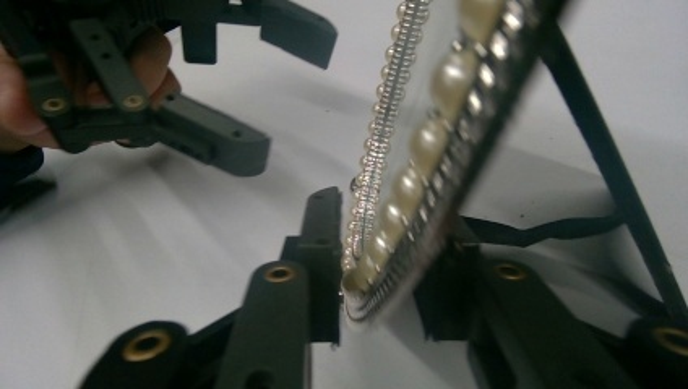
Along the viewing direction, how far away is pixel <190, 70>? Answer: 33.0 centimetres or so.
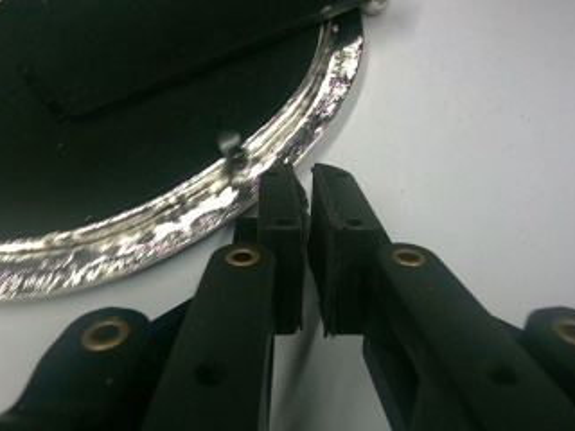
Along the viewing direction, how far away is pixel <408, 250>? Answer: 7.5 centimetres or so.
